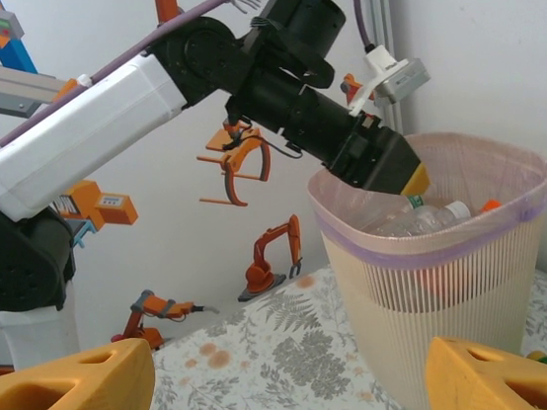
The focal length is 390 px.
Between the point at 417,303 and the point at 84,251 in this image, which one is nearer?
the point at 417,303

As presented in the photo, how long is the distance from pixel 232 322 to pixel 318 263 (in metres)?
0.278

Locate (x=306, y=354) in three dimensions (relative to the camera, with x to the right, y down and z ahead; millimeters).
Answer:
(56, 253, 649)

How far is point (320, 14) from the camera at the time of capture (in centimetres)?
34.9

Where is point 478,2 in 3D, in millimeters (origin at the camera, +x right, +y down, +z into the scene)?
(349, -344, 653)

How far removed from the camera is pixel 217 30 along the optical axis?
12.95 inches

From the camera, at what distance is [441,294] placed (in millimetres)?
387

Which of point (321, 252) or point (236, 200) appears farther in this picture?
point (321, 252)

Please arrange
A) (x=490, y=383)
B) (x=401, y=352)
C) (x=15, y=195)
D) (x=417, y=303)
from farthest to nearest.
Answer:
(x=401, y=352) > (x=417, y=303) > (x=15, y=195) > (x=490, y=383)

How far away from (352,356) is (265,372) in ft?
0.484

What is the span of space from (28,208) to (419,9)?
0.771m

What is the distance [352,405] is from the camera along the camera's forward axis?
542mm

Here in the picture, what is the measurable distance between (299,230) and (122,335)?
1.430 ft

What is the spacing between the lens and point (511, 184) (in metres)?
0.473

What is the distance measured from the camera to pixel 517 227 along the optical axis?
14.85 inches

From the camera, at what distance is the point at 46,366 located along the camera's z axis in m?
0.076

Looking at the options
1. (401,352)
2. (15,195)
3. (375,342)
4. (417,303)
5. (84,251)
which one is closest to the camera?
(15,195)

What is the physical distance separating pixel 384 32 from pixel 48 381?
2.801 feet

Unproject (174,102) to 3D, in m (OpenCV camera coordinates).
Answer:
(-0.084, -0.087, 0.337)

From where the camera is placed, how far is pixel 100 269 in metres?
0.741

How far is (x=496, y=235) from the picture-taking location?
0.367m

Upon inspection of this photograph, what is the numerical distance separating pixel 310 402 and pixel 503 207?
1.285ft
